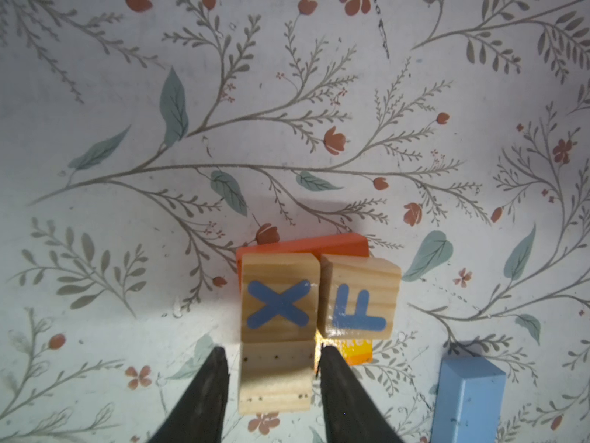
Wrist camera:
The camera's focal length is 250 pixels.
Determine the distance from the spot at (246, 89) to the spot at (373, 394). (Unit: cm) 17 cm
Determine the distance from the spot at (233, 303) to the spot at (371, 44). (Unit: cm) 13 cm
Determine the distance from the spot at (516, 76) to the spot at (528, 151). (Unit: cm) 4 cm
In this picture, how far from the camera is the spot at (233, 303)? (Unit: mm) 121 mm
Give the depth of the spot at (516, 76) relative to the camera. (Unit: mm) 139 mm
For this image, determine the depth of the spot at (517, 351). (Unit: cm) 17 cm
